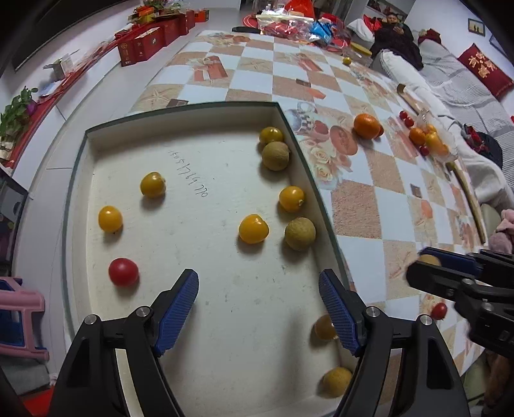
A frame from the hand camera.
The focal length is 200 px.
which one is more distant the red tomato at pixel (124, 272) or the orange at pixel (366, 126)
the orange
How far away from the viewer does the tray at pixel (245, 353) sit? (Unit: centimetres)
12.4 centimetres
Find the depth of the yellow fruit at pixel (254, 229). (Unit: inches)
5.6 inches
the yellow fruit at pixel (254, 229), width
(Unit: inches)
0.8 inches
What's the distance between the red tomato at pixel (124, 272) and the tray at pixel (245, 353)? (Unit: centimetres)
10.6 centimetres
